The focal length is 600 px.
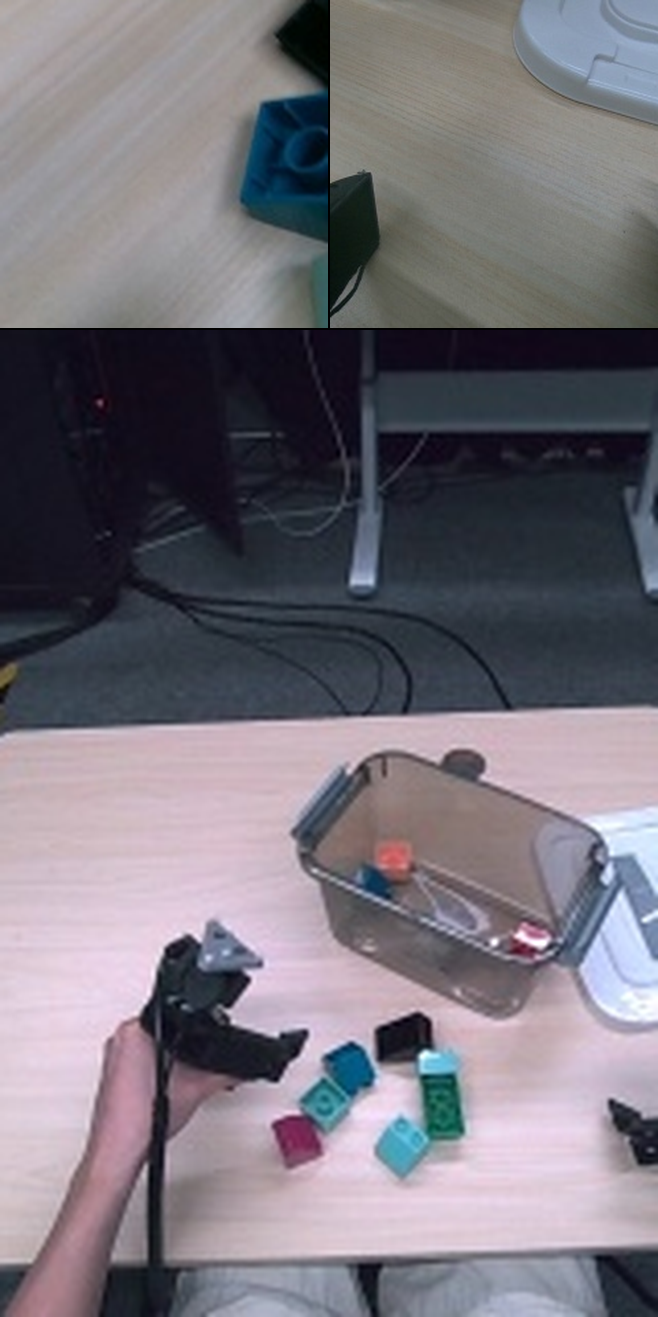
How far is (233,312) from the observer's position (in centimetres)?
16.0

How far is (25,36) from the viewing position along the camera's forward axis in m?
0.179

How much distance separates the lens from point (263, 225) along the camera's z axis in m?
0.171

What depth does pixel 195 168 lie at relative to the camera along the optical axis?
0.569 feet

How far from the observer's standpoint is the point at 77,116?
17.2 cm

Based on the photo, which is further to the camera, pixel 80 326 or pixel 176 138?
pixel 176 138

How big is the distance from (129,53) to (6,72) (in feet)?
0.126

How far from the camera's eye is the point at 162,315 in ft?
0.514

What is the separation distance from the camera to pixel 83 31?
183mm

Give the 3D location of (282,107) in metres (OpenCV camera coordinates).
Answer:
(0.032, -0.016, 0.171)

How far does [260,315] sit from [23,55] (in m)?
0.100

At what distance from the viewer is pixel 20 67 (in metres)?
0.175

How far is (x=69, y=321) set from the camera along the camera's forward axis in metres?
0.152

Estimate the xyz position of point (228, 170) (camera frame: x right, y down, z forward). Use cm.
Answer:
(1.7, 0.2, 17.5)

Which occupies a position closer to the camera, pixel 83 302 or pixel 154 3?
pixel 83 302

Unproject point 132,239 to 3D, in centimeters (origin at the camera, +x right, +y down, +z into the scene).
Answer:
(-0.9, 2.0, 16.2)

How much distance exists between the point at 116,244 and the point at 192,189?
0.027 m

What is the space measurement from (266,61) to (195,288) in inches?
2.94

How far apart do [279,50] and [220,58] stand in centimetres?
2.0

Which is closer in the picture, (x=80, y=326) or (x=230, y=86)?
(x=80, y=326)

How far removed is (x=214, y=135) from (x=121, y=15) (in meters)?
0.049
